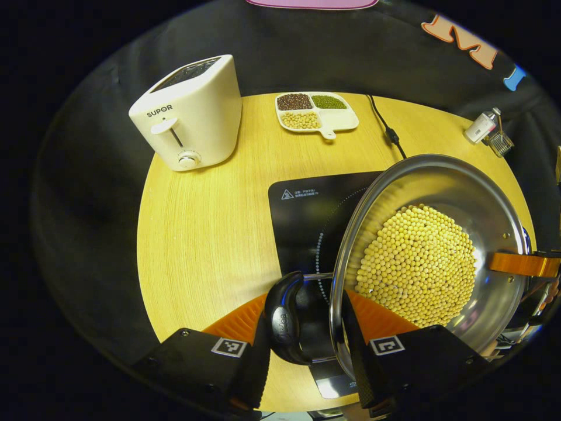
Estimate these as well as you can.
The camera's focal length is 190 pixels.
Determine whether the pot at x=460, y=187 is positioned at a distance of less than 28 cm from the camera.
Yep

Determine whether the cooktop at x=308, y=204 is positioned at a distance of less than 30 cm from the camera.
Yep

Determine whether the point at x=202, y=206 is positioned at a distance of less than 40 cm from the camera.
Yep

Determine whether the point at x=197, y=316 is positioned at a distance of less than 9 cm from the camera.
Nope

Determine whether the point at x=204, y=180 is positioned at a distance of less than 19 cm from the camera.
Nope

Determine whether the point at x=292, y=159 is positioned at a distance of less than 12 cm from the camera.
Nope

